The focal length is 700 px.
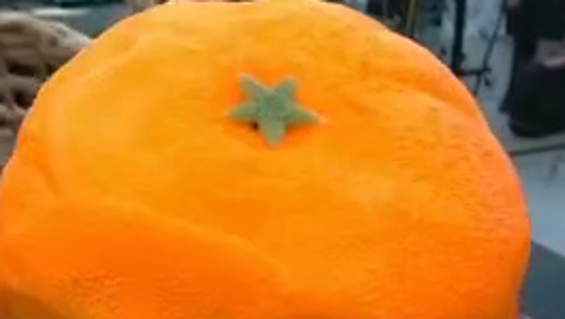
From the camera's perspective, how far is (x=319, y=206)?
0.261 ft

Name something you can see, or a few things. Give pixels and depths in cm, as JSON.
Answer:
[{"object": "round orange toy fruit", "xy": [264, 253], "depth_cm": 7.6}]

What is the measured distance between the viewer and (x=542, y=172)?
3472 millimetres

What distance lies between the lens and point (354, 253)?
3.05 inches

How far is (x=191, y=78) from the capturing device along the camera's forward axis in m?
0.086

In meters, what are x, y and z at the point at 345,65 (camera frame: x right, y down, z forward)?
(0.007, -0.012, 0.090)

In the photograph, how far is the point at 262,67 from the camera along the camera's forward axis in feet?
0.288

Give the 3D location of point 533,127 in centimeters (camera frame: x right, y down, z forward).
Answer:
(133.5, -16.1, 400.7)

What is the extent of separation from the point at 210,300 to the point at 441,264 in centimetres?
2.6

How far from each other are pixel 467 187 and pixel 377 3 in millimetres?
5530

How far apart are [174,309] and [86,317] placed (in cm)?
1.0

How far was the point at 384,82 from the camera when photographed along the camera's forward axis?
9.0 cm

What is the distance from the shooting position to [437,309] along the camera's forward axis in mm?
78

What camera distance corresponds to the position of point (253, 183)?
8.0cm

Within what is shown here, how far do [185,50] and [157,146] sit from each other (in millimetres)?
15
